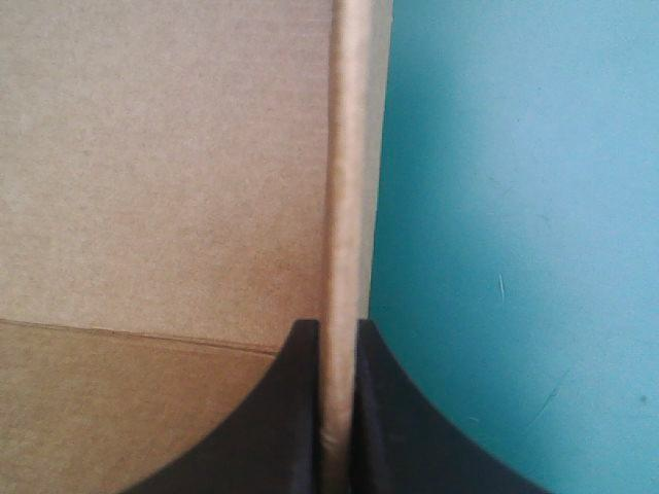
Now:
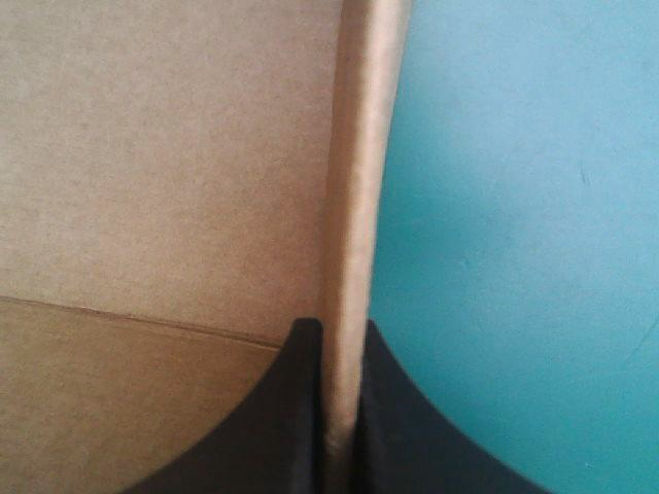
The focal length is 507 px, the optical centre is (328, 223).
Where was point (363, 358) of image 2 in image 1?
on the gripper
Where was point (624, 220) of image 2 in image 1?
[537, 324]
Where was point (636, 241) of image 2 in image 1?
[545, 341]
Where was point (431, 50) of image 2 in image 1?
[425, 193]
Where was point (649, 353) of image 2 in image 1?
[550, 427]
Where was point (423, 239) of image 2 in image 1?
[403, 311]
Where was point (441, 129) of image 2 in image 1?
[424, 241]
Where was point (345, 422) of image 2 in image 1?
moved
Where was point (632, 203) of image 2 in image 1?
[544, 313]
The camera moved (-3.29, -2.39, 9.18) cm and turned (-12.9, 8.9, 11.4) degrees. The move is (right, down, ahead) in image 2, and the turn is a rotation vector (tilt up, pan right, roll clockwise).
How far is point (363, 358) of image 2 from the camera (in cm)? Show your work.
Match in image 1: it moves with the camera, so can't triangulate
Depth by eye ≈ 9.7 cm
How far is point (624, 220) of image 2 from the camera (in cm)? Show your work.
Match in image 1: (537, 324)
Lens distortion: small
With the camera's turn undone = (537, 324) rotated by (12.9, -8.9, -11.4) degrees = (452, 174)
Disparity in x = 452 − 624 = -172 px
Pixels from centre = 452 − 328 = 124 px
Depth = (focal length × move right − pixels from centre × move ahead) ÷ disparity = (507 × (-3.29) − 124 × 9.18) ÷ (-172) = (-1668.03 − 1138.32) ÷ (-172) = -2806.35 ÷ (-172) = 16.3 cm
